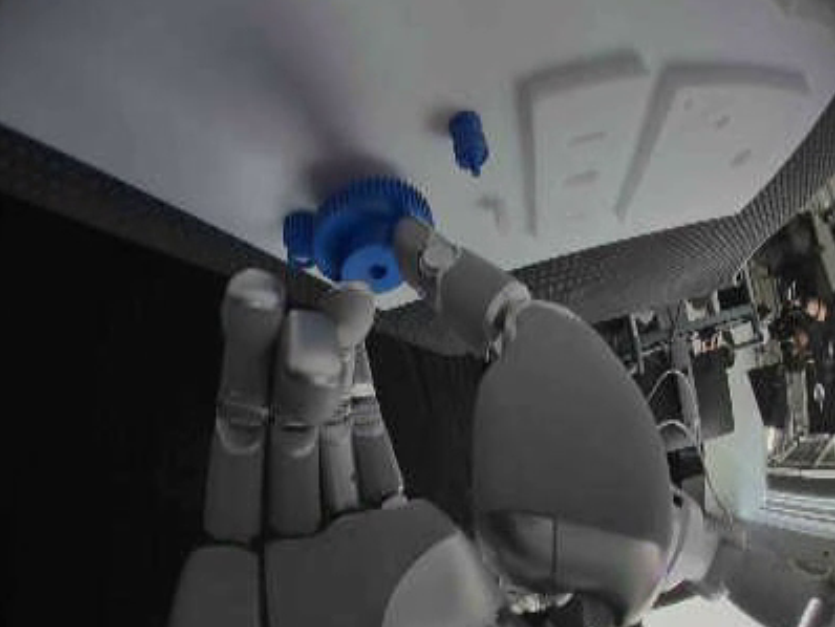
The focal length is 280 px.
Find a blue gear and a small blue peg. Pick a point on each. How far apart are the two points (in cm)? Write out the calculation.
Blue gear: pixel (374, 229), depth ≈ 11.8 cm
Small blue peg: pixel (466, 139), depth ≈ 9.6 cm
Gap across the image ≈ 4.3 cm
Depth gap = 11.8 - 9.6 = 2.2 cm
Distance = √(gap across the image² + depth gap²) = √(4.3² + 2.2²) = 4.8 cm
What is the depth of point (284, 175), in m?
0.115
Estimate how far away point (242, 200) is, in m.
0.123
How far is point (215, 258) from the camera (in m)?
0.169
